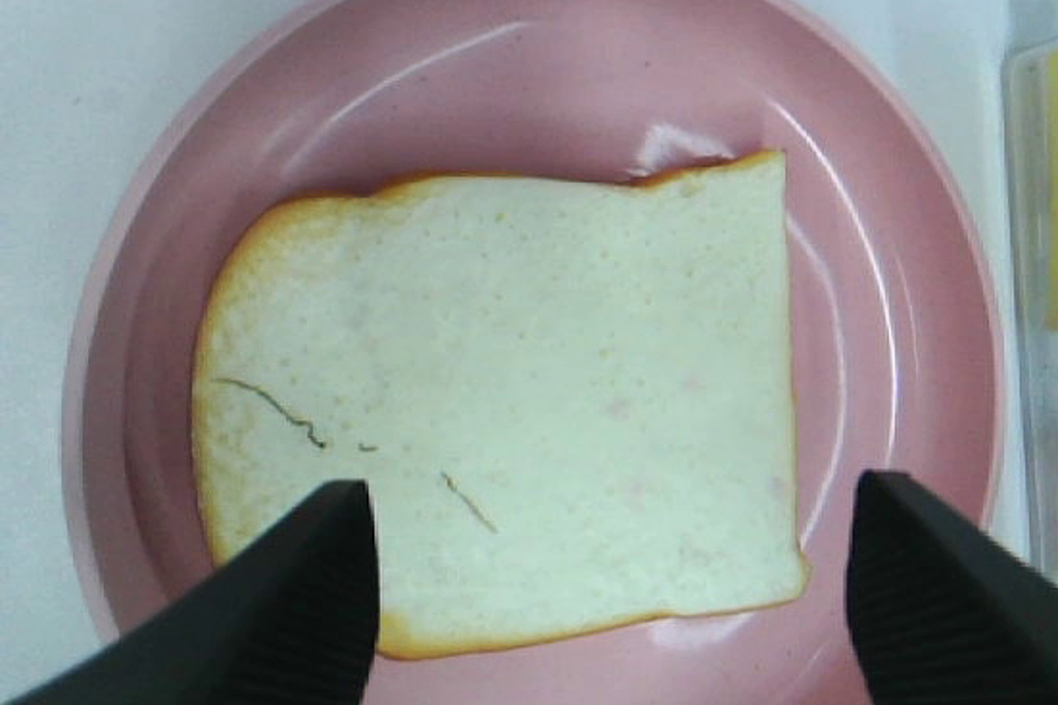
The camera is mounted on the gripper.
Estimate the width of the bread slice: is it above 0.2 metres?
No.
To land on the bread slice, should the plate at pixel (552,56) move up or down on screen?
Down.
